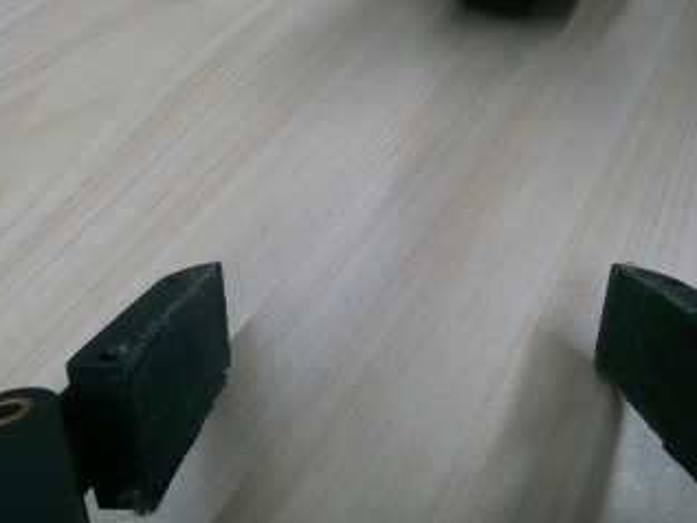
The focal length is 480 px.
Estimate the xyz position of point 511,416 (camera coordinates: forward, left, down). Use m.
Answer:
(0.097, -0.034, 0.032)

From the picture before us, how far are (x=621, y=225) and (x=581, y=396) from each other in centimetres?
4.7

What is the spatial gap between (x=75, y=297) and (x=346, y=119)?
83mm

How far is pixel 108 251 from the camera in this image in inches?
4.72

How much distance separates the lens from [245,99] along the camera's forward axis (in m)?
0.142

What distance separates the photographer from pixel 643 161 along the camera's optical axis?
12.6cm

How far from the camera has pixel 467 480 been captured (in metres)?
0.092

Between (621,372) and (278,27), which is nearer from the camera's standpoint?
(621,372)

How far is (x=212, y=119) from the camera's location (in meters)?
0.139

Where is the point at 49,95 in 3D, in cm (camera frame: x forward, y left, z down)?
(14.6, 8.9, -5.0)

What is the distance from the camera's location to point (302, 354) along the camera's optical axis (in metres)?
0.105

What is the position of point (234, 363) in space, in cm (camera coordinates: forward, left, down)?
(10.5, 2.5, 2.2)

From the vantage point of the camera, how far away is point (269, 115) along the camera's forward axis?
13.9 centimetres

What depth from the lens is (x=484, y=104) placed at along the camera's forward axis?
13.8 cm

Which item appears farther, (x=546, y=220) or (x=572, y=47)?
(x=572, y=47)

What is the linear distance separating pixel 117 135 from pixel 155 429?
0.338 ft

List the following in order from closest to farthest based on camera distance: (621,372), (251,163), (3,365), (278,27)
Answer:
(621,372), (3,365), (251,163), (278,27)

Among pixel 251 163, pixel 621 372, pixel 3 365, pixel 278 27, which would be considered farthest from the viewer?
pixel 278 27

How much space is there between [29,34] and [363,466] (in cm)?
17.0

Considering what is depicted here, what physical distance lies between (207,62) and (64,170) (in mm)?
53

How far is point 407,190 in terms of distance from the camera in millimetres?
125

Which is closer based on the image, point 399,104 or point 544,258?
point 544,258

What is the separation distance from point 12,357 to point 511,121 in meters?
0.138
